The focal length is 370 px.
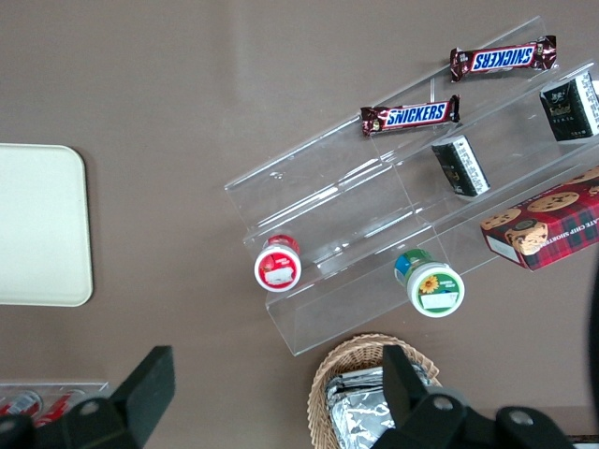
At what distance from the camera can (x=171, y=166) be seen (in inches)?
22.51

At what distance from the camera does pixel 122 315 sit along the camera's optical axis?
0.613 m

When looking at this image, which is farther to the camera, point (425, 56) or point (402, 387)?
point (425, 56)

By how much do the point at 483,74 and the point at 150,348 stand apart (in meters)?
0.675

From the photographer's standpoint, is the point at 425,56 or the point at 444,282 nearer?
the point at 444,282

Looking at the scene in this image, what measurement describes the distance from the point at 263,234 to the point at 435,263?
0.285 metres

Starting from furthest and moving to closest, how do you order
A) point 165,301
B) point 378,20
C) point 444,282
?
point 165,301 → point 378,20 → point 444,282

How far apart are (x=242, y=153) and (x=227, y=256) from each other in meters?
0.166

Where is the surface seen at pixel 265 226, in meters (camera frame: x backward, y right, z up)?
(-0.584, -0.063, -0.008)

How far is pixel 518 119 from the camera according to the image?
0.562 m

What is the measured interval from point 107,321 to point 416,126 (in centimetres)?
57.7

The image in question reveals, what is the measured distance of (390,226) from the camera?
0.585 metres

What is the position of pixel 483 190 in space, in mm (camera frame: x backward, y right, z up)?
(-454, 217, 38)

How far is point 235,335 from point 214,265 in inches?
4.87

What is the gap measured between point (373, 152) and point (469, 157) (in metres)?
0.160

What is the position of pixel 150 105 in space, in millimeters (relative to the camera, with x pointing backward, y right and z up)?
(-558, -232, 175)

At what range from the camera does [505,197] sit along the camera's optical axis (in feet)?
1.814

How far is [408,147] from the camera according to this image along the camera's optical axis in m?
0.564

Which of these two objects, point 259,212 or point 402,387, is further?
point 259,212

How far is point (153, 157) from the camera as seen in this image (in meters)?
0.570

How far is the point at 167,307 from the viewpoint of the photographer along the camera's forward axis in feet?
2.004

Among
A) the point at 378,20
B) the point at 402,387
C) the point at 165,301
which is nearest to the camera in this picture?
the point at 402,387

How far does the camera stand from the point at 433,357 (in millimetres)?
628
